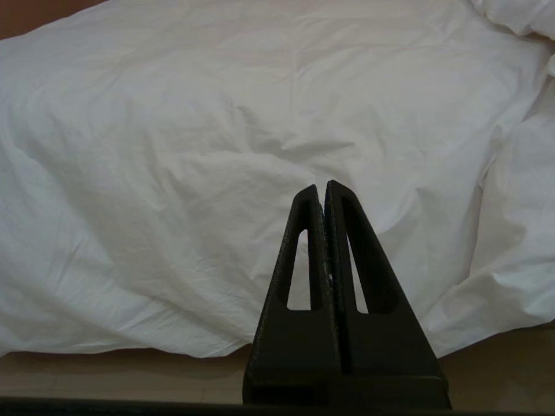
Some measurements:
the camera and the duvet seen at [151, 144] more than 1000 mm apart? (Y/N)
N
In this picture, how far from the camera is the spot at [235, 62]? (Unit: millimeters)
595 mm
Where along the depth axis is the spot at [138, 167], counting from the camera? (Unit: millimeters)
520 mm
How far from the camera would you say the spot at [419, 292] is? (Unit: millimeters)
468 mm
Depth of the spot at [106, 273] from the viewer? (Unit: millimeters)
578 mm
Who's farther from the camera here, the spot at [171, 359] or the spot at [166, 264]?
The spot at [171, 359]
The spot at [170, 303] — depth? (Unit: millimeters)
576 mm
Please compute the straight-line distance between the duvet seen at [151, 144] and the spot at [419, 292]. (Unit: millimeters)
402 mm
